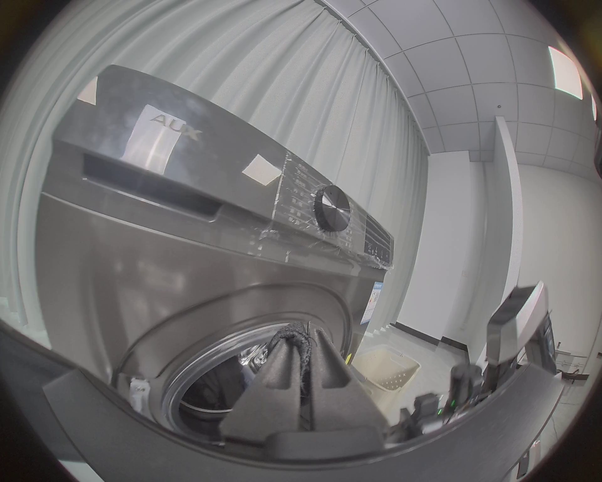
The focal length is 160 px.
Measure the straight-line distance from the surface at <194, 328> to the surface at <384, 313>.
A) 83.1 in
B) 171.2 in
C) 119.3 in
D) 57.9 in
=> A
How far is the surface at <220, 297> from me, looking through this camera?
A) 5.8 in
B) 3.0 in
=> A
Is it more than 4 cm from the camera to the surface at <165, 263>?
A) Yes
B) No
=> A
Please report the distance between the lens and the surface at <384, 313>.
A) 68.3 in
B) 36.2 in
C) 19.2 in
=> A
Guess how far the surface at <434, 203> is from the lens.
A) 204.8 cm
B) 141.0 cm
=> A
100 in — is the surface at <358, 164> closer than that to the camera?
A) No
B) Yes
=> B
